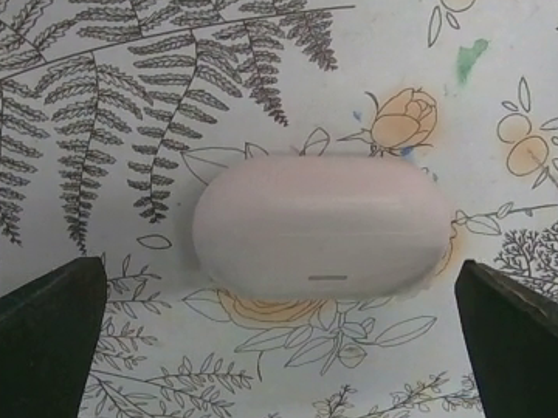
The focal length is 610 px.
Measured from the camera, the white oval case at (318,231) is 15.1 cm away.
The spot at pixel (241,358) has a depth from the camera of 19.3 cm.
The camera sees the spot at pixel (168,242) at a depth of 17.4 cm.
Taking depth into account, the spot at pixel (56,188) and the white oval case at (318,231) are 7.2 cm apart.
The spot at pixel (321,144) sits 16.6 cm from the camera.
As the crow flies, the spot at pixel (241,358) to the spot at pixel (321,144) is 7.4 cm.
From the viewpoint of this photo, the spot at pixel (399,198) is 15.4 cm away.
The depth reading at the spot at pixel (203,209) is 15.4 cm.
